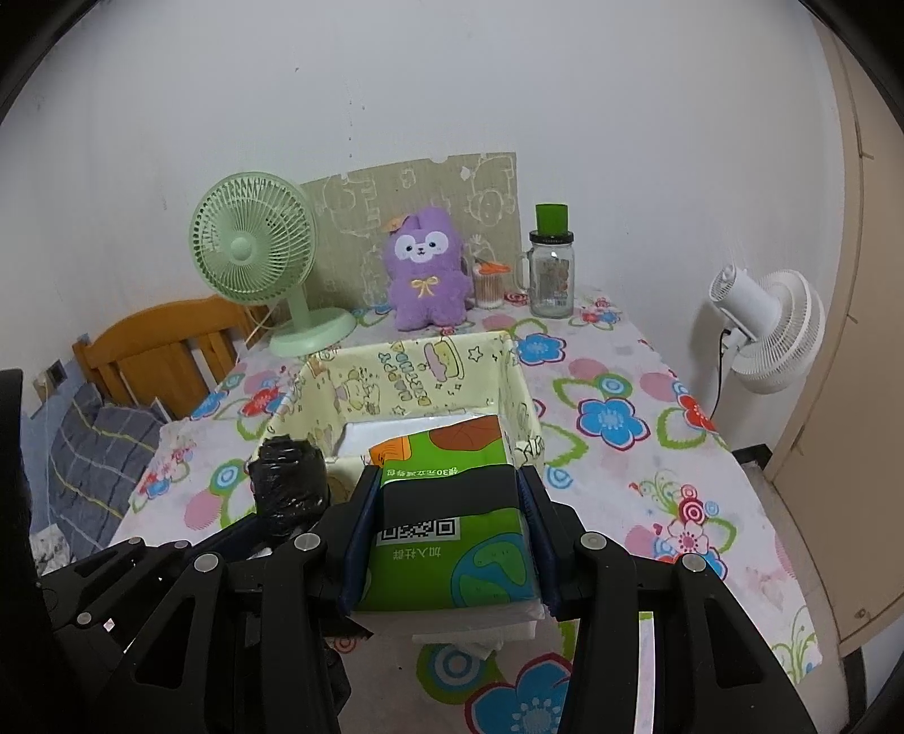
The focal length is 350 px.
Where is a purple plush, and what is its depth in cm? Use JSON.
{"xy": [422, 256], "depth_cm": 53.7}
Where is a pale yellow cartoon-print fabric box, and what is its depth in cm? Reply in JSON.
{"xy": [459, 373], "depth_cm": 33.1}
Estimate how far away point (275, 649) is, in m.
0.042
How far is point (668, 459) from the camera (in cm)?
28.0
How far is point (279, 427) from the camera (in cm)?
24.6
